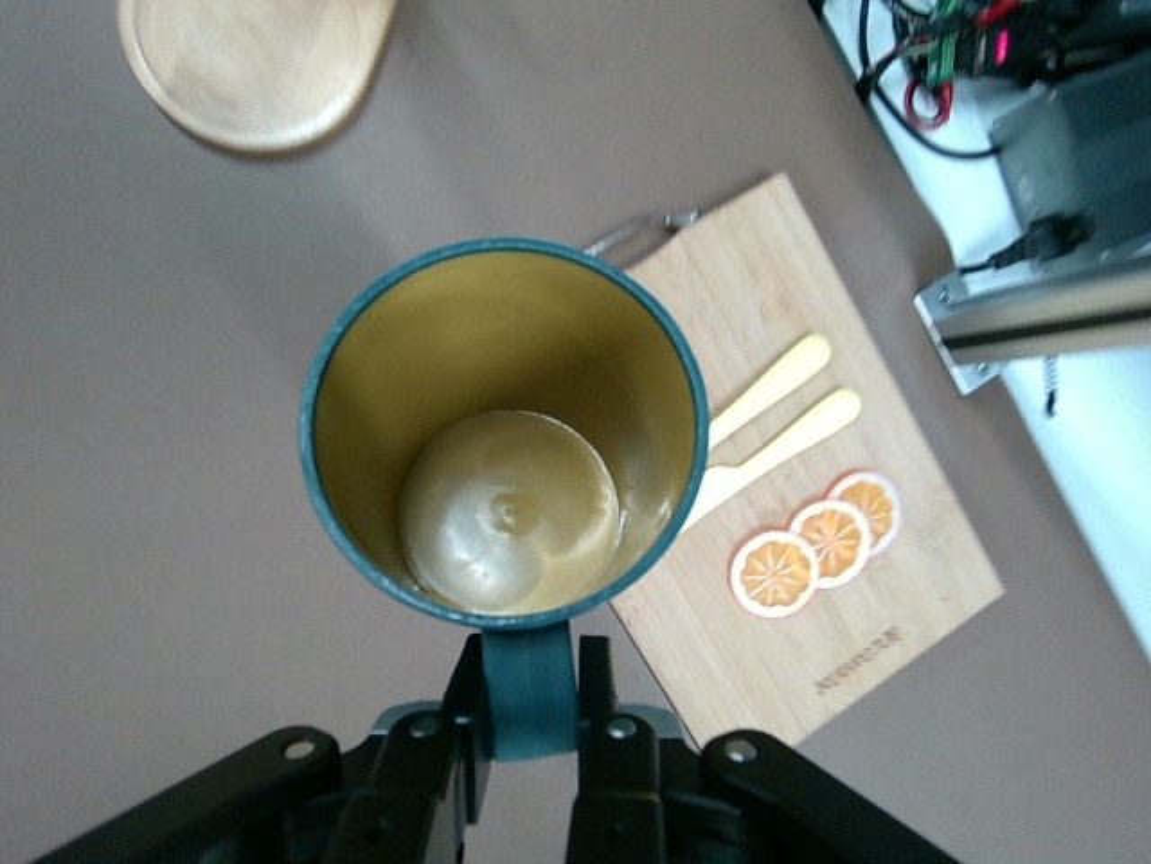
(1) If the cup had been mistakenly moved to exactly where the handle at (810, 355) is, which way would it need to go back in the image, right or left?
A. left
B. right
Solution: A
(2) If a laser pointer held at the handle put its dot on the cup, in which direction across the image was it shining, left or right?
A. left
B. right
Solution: A
